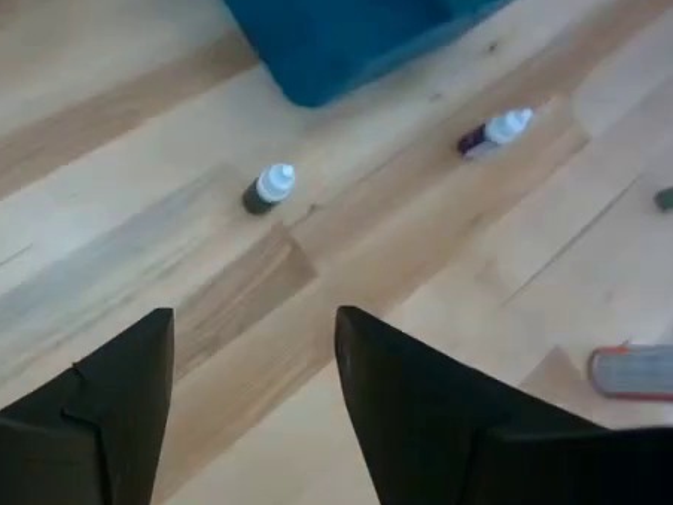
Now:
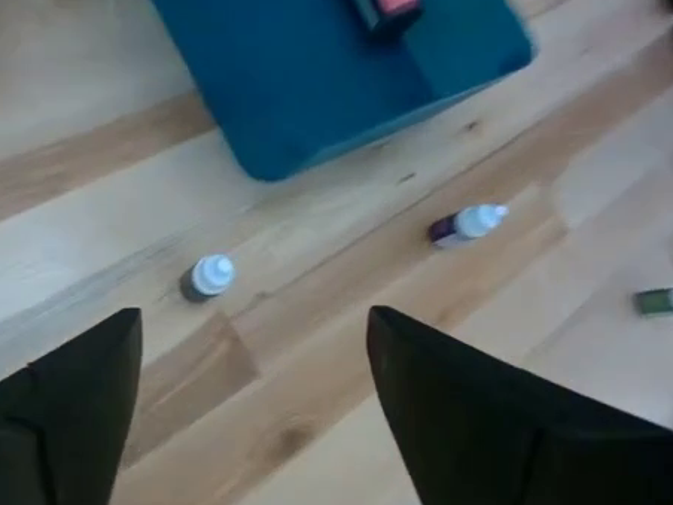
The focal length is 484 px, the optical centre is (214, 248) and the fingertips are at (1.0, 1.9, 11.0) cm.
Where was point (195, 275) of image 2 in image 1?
[260, 183]
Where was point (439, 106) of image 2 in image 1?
[460, 27]
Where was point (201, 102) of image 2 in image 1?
[243, 39]
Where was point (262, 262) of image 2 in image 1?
[313, 178]
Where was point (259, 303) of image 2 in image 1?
[313, 214]
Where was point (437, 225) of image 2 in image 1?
[466, 138]
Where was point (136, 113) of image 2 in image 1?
[185, 56]
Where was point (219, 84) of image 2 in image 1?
[259, 21]
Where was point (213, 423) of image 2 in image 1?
[281, 317]
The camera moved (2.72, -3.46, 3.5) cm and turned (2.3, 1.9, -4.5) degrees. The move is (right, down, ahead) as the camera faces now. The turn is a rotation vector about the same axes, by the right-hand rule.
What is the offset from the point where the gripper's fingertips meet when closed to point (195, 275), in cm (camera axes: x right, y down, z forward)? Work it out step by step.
In image 1: (260, 183)
Lens distortion: small
Without the rotation = (260, 183) rotated by (-2.3, -1.9, 4.5) degrees = (248, 206)
Disparity in y = 206 - 275 = -69 px
Pixels from centre = 206 - 248 = -42 px
Depth = (focal length * move down - pixels from centre * move ahead) / disparity = (484 * (-3.46) - (-42) * 3.5) / (-69) = (-1674.64 - (-147)) / (-69) = -1527.64 / (-69) = 22.1 cm
Right of the camera = (x - centre x) * depth / focal length = (195 - 214) * 22.1 / 484 = -0.9 cm
Down from the camera = (y - centre y) * depth / focal length = (275 - 248) * 22.1 / 484 = 1.2 cm
From the fingertips = (right, down, depth) - fingertips = (-0.9, 1.2, 22.1) - (1.0, 1.9, 11.0) = (-1.9, -0.7, 11.1) cm
Is that point where the fingertips would close? no
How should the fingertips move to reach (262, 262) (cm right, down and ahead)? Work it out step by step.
In image 1: (313, 178)
Lens distortion: small
Without the rotation = (313, 178) rotated by (-2.3, -1.9, 4.5) degrees = (300, 205)
Disparity in y = 205 - 262 = -57 px
Pixels from centre = 205 - 248 = -43 px
Depth = (focal length * move down - pixels from centre * move ahead) / disparity = (484 * (-3.46) - (-43) * 3.5) / (-57) = (-1674.64 - (-150.5)) / (-57) = -1524.14 / (-57) = 26.7 cm
Right of the camera = (x - centre x) * depth / focal length = (262 - 214) * 26.7 / 484 = 2.6 cm
Down from the camera = (y - centre y) * depth / focal length = (262 - 248) * 26.7 / 484 = 0.8 cm
From the fingertips = (right, down, depth) - fingertips = (2.6, 0.8, 26.7) - (1.0, 1.9, 11.0) = (1.6, -1.1, 15.7) cm
Is that point where the fingertips would close? no
